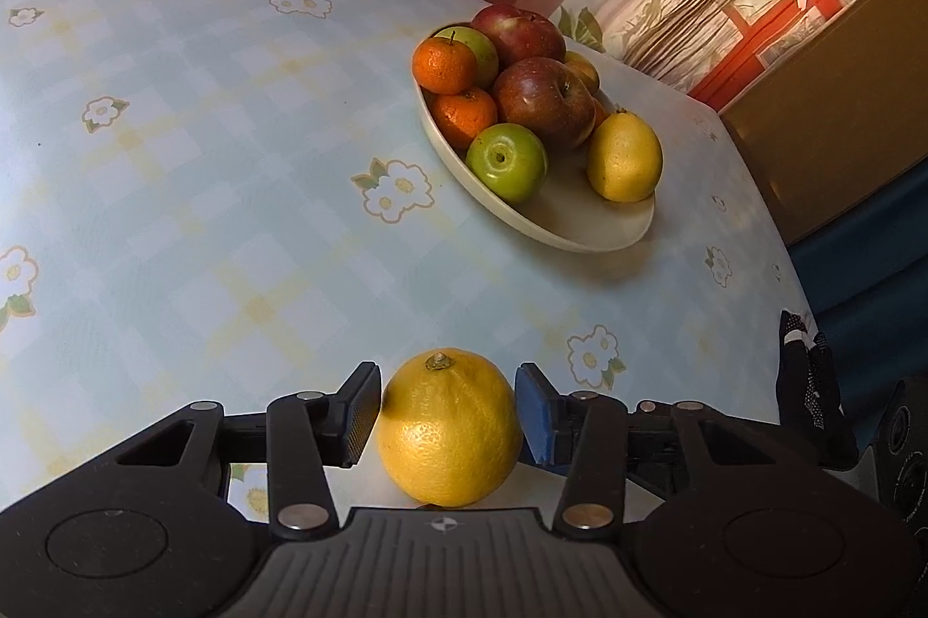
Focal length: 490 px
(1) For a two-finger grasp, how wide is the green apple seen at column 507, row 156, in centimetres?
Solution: ~4.3 centimetres.
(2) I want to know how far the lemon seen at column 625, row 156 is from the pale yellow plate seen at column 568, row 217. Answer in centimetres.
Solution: ~5.8 centimetres.
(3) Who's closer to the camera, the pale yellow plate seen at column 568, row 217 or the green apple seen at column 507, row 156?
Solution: The green apple.
